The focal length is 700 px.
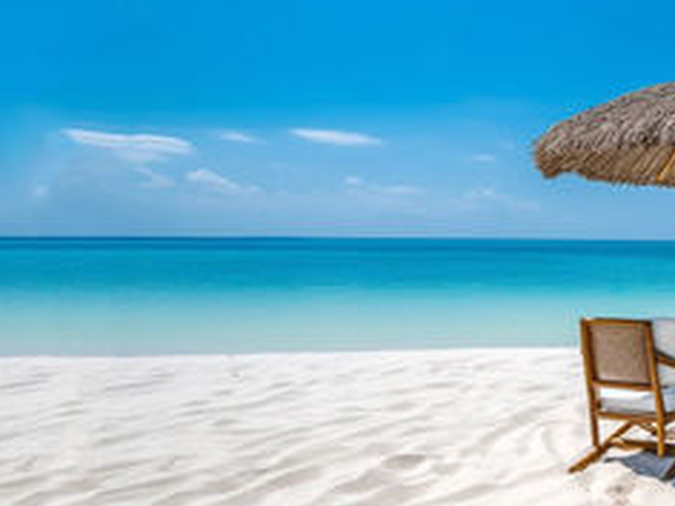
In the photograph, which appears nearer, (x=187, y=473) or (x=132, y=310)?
(x=187, y=473)

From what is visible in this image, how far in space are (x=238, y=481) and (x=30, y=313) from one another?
1244 centimetres

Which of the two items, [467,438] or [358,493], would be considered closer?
[358,493]

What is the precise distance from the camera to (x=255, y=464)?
12.6 ft

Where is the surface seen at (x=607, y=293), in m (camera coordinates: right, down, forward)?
(8.07, 1.20, 20.04)

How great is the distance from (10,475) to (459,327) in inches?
366

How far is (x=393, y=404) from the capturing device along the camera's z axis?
4.84 meters

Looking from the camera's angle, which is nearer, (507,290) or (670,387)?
(670,387)

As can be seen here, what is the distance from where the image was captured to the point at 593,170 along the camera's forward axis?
428 cm

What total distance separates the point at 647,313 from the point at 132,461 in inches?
557

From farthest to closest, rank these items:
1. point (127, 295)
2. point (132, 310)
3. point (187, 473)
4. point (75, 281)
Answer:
point (75, 281) > point (127, 295) > point (132, 310) > point (187, 473)

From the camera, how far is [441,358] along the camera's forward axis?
6452 millimetres

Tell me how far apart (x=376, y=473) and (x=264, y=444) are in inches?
33.0

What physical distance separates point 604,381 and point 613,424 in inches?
36.9

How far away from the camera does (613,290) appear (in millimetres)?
21133

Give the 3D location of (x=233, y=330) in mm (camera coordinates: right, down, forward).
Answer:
(-1622, 1245, 12042)

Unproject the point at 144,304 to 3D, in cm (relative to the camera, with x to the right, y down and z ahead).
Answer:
(-408, 109, 1628)

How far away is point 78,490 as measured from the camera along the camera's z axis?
11.9 ft

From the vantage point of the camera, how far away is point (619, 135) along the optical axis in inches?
124

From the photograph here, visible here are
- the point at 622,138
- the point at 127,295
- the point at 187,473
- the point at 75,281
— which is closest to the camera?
the point at 622,138

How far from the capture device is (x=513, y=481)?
11.0 feet

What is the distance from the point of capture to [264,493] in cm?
343

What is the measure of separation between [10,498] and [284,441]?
1352 mm
